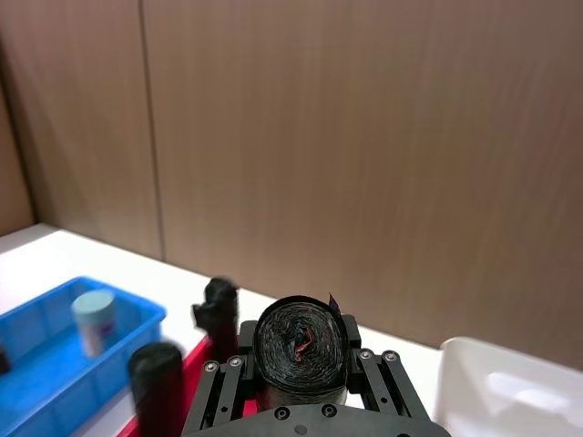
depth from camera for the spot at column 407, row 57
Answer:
I'd say 43.5 centimeters.
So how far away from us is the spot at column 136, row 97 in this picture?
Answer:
Somewhere near 61.9 centimeters.
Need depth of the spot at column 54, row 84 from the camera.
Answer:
That's 68.0 centimeters.
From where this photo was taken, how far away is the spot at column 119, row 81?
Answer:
Approximately 61.9 centimeters.
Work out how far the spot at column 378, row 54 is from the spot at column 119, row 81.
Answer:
About 44.3 centimeters apart.
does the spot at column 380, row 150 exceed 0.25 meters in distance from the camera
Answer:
Yes.
